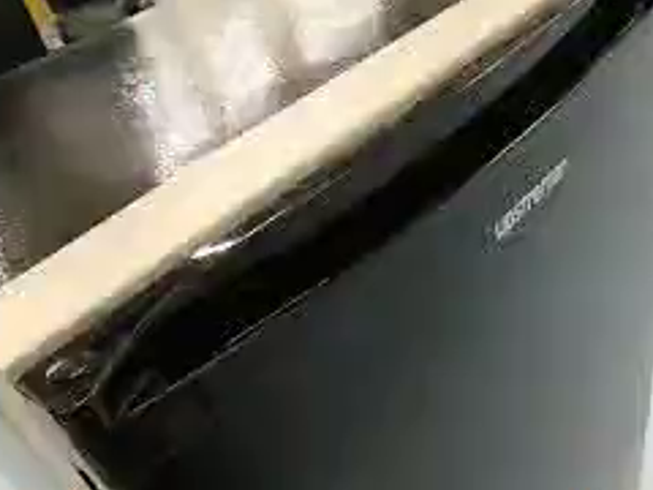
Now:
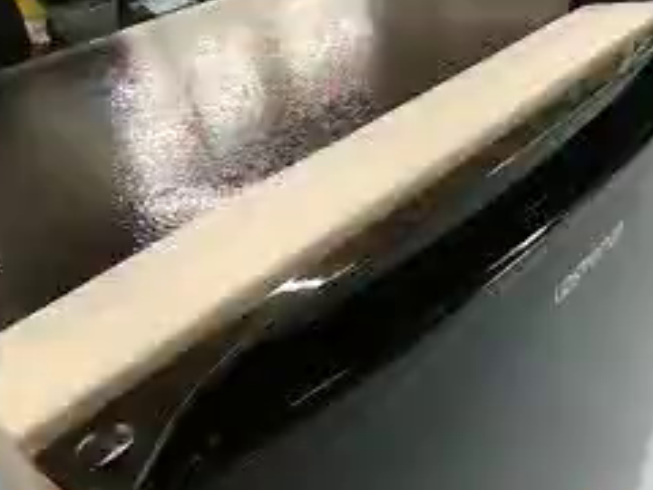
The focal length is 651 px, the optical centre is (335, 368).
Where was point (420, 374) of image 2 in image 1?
[361, 302]
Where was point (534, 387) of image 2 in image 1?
[494, 318]
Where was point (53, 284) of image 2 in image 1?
[39, 249]
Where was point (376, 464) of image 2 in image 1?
[329, 384]
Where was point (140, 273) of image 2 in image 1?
[111, 233]
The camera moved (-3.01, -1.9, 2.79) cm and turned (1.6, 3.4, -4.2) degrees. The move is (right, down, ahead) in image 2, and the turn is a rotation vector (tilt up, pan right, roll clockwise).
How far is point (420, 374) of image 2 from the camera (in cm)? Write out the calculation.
Match in image 1: (361, 302)
Lens distortion: small
Without the rotation = (361, 302) rotated by (-1.6, -3.4, 4.2) degrees = (326, 321)
Shift in x = 326 − 420 = -94 px
Pixels from centre = 326 − 335 = -9 px
Depth = (focal length × move right − pixels from centre × move ahead) / shift = (651 × (-3.01) − (-9) × 2.79) / (-94) = (-1959.51 − (-25.11)) / (-94) = -1934.4 / (-94) = 20.6 cm
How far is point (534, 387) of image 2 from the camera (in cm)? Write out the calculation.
Match in image 1: (494, 318)
Lens distortion: small
Without the rotation = (494, 318) rotated by (-1.6, -3.4, 4.2) degrees = (456, 347)
Shift in x = 456 − 534 = -78 px
Pixels from centre = 456 − 335 = 121 px
Depth = (focal length × move right − pixels from centre × move ahead) / shift = (651 × (-3.01) − 121 × 2.79) / (-78) = (-1959.51 − 337.59) / (-78) = -2297.1 / (-78) = 29.4 cm
